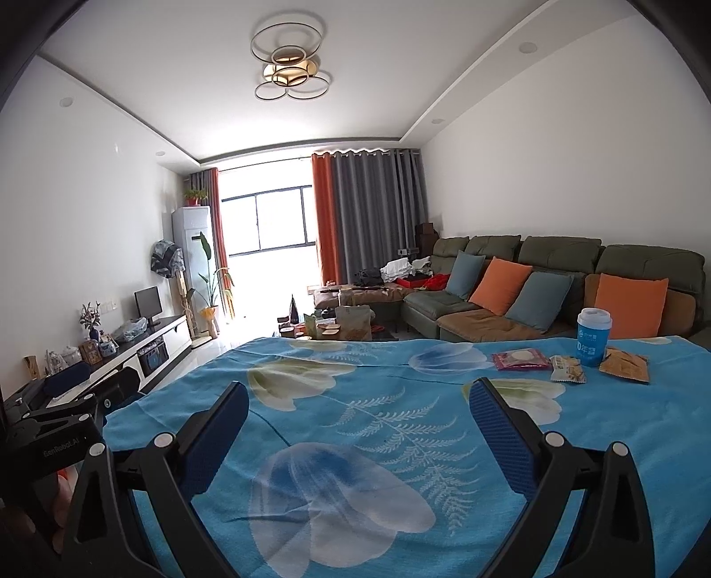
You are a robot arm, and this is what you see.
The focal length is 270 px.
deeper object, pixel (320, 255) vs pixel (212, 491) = pixel (320, 255)
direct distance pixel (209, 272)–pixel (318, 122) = 217 cm
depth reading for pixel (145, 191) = 213 cm
